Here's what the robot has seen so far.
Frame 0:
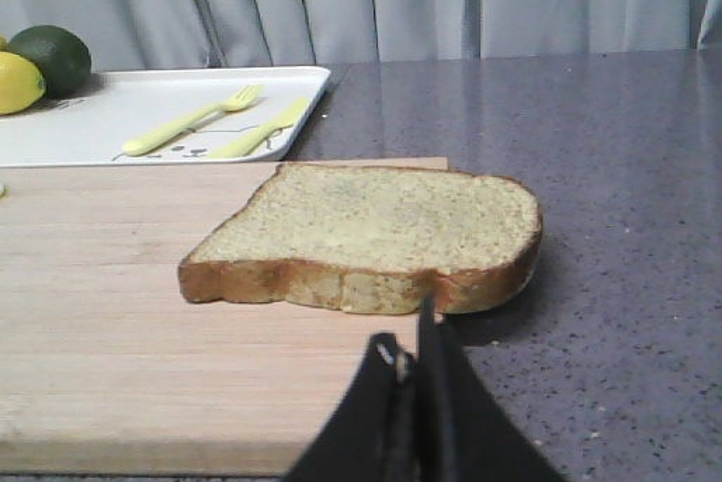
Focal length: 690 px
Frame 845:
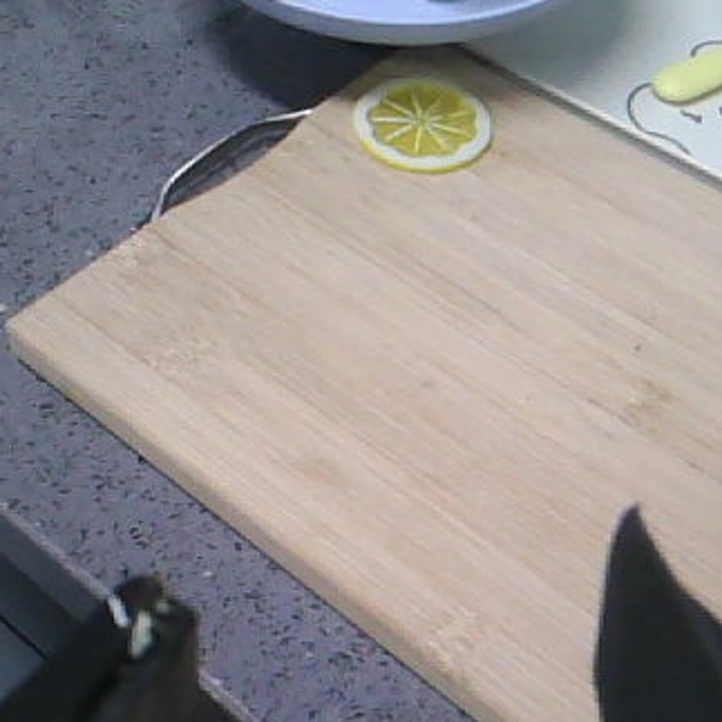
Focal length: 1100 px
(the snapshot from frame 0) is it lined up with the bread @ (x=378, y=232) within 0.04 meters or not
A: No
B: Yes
A
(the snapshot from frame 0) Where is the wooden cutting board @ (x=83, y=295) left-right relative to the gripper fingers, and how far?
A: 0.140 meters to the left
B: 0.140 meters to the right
A
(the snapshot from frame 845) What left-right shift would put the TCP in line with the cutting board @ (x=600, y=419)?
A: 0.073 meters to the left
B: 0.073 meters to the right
B
